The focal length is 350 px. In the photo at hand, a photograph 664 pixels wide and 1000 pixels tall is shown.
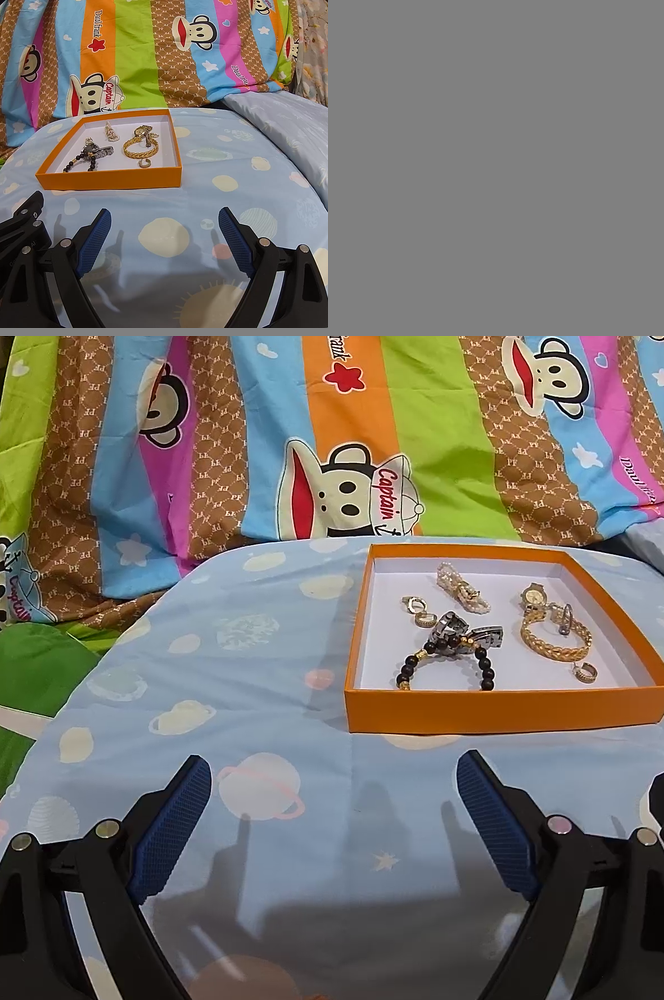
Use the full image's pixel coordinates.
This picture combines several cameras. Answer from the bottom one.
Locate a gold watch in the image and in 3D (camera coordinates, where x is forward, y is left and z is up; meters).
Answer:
[534, 598], at (0.252, -0.171, 0.058)

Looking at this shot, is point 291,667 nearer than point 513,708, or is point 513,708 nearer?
point 513,708

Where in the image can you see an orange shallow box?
(506, 711)

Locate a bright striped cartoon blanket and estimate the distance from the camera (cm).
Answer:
(332, 407), 41.7 cm

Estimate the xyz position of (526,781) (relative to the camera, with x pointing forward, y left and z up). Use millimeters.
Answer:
(145, -96, -57)

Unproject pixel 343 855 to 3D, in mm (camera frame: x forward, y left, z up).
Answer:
(134, -5, -81)

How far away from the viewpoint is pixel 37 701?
0.340 meters

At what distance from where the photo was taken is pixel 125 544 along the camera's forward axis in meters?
0.483

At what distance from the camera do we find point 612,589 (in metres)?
0.271

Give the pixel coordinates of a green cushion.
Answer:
[22, 699]

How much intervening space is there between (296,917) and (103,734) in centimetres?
17.7

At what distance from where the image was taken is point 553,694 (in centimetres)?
14.6

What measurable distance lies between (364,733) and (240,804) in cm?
7.5

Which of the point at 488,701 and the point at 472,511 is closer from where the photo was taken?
the point at 488,701

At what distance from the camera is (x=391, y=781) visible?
0.160 meters

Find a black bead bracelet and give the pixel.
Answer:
[444,661]

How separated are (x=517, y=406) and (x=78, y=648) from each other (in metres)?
0.813

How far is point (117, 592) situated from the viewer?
1.590 ft

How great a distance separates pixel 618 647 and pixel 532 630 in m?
0.076

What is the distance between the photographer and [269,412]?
1.350ft

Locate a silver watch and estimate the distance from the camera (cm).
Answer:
(488, 638), 22.1 cm

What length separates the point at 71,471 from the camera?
1.130ft

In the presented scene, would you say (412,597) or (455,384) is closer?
(412,597)
